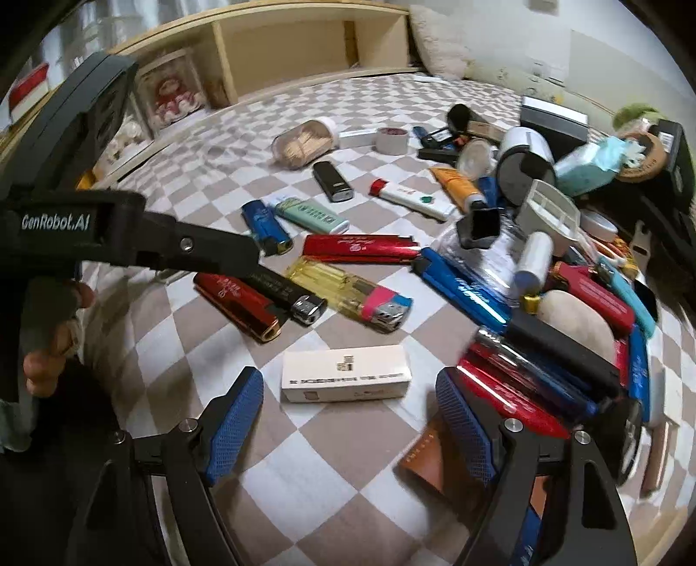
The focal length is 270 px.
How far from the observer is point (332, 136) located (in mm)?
286

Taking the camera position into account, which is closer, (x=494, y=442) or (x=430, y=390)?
(x=494, y=442)

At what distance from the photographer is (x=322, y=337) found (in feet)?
0.476

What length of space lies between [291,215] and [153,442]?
0.622 ft

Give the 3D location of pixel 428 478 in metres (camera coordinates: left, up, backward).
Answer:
(-0.030, -0.068, -0.083)

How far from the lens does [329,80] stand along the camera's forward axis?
58.5cm

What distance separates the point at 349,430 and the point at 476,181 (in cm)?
26.7

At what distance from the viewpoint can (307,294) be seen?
155 millimetres

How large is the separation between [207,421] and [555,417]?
0.507 feet

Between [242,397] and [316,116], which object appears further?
[316,116]

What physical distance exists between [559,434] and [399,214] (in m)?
0.197

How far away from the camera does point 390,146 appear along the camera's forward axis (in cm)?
29.6

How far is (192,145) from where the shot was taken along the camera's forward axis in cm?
36.4

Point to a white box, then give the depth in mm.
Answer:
(346, 372), 109 mm

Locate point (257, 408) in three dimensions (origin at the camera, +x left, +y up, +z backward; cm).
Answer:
(4.1, -4.8, -10.6)

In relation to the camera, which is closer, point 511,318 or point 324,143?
point 511,318

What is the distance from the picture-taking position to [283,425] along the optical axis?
112mm

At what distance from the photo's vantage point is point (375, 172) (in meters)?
0.266
